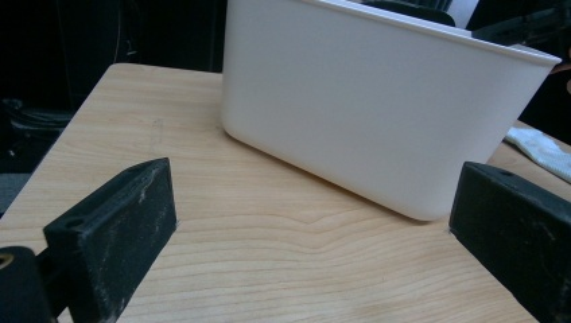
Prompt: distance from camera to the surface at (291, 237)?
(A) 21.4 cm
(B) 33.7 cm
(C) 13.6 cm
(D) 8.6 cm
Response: (A) 21.4 cm

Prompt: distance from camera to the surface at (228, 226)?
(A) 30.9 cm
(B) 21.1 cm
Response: (B) 21.1 cm

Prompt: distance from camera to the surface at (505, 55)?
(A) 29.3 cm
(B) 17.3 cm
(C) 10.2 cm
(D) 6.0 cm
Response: (B) 17.3 cm

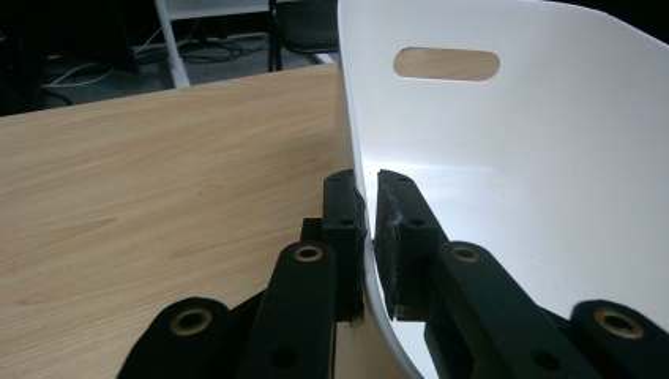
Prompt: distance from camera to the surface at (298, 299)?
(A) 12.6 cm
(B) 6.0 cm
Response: (B) 6.0 cm

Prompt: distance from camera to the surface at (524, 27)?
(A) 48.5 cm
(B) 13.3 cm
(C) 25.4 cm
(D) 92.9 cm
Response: (C) 25.4 cm

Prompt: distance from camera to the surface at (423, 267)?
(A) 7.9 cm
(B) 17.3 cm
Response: (A) 7.9 cm

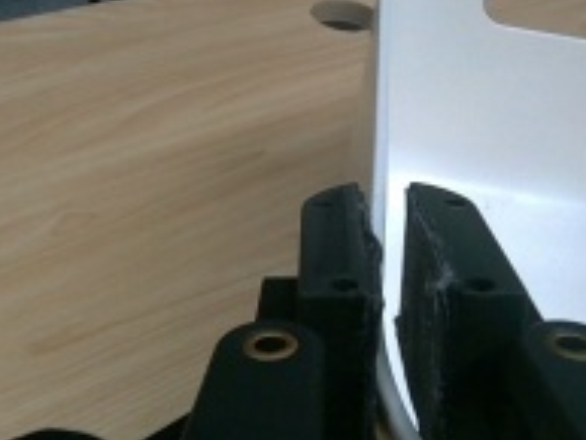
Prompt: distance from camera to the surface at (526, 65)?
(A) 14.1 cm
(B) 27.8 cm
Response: (B) 27.8 cm

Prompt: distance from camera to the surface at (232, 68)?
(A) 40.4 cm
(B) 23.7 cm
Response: (A) 40.4 cm

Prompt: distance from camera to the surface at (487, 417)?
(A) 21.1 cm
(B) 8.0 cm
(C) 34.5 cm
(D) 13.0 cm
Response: (B) 8.0 cm

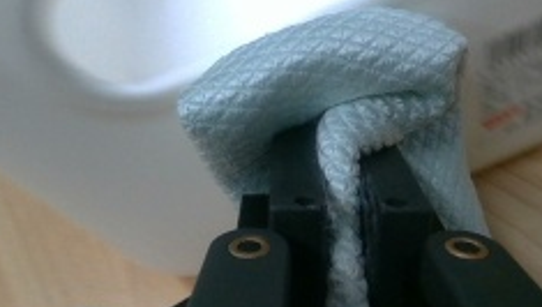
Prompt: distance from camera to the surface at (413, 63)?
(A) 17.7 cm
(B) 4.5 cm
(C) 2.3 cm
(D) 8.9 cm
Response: (D) 8.9 cm

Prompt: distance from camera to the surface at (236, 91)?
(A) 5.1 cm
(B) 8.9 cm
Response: (B) 8.9 cm

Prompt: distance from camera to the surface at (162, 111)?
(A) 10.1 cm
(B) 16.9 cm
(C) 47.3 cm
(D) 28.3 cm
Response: (A) 10.1 cm

